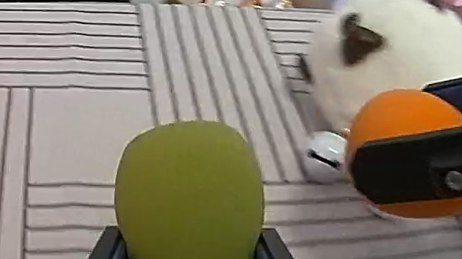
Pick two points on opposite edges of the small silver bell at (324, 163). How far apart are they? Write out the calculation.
True size ≈ 2.2 cm
Edge pixels: (324, 131), (324, 183)
Size in the image = 183 - 131 = 52 px
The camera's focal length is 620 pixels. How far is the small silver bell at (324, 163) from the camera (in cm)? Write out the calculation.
Distance = focal length × true size / size in the image = 620 × 2.2 / 52 = 26.2 cm
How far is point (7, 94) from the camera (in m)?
0.265
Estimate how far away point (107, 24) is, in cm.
31.7
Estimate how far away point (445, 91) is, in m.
0.189
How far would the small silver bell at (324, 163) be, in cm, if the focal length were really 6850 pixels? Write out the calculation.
Distance = focal length × true size / size in the image = 6850 × 2.2 / 52 = 289.8 cm
